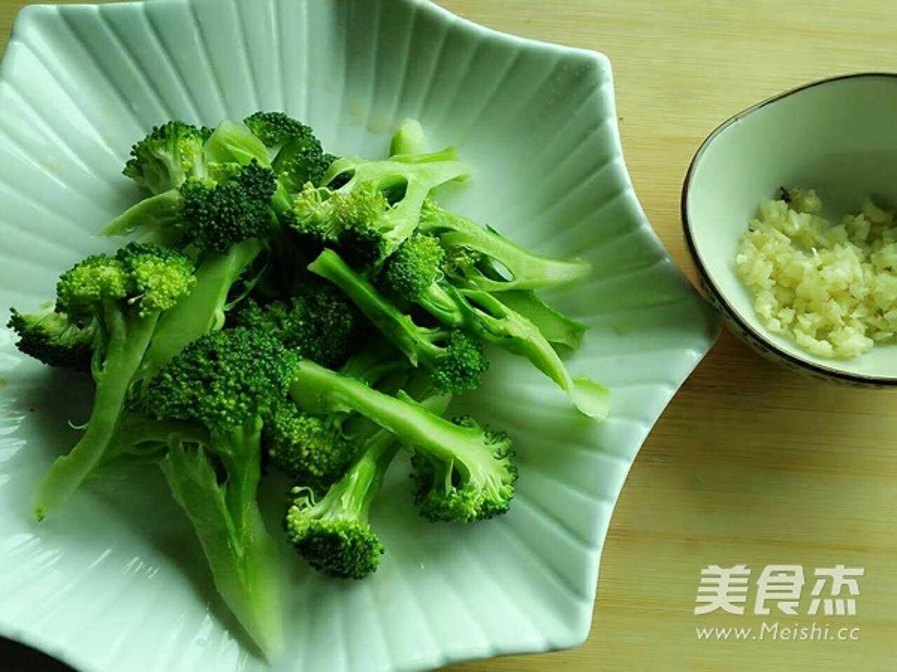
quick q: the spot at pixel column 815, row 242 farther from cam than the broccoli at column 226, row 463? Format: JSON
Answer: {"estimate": true}
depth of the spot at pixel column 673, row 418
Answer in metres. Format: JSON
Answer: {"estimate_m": 0.491}
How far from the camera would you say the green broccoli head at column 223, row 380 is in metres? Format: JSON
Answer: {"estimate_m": 0.408}
